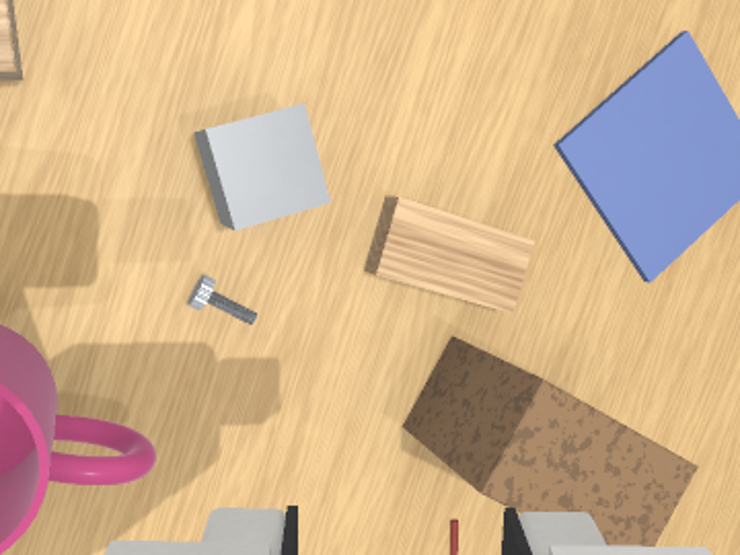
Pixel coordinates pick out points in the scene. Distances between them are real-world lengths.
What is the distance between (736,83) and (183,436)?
1.019 ft

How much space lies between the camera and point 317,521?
0.391m

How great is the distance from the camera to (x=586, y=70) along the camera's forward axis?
15.88 inches

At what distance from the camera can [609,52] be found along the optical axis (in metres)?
0.406

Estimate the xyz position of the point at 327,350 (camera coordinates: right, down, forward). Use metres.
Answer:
(-0.019, 0.032, 0.382)

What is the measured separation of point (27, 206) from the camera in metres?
0.337

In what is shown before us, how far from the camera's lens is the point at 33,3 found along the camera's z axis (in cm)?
32.9

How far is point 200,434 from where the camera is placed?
36.9 cm

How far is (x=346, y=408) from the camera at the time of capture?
388 mm

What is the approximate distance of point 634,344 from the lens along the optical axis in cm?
43.0

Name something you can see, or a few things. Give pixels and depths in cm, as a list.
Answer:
- bolt (218,301): 35.5 cm
- block (262,167): 32.5 cm
- tile (662,157): 41.6 cm
- box (545,447): 32.1 cm

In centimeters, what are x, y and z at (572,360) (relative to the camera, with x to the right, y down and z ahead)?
(9.8, 4.0, 42.1)
